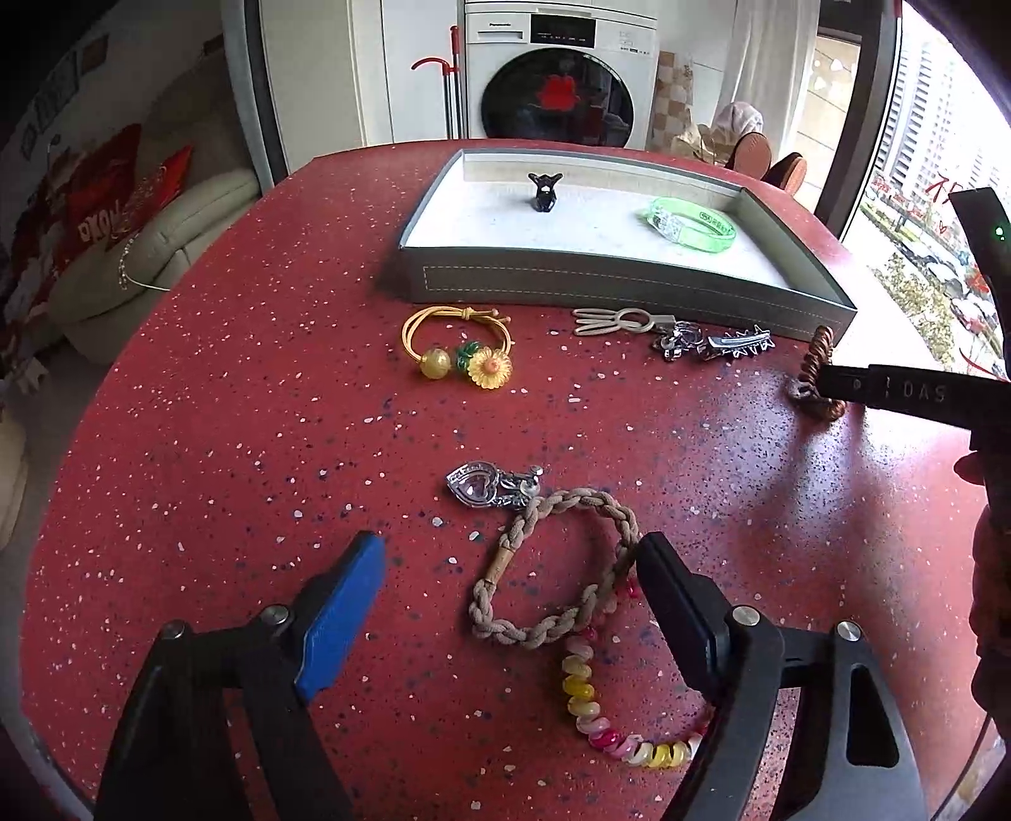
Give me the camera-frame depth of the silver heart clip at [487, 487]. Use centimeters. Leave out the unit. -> 13.9
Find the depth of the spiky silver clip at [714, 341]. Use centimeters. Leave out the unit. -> 17.8
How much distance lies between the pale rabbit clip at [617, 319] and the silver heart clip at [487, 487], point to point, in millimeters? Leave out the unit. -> 116
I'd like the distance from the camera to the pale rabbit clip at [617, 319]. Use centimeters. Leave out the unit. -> 19.5
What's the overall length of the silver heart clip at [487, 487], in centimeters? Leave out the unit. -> 3.4
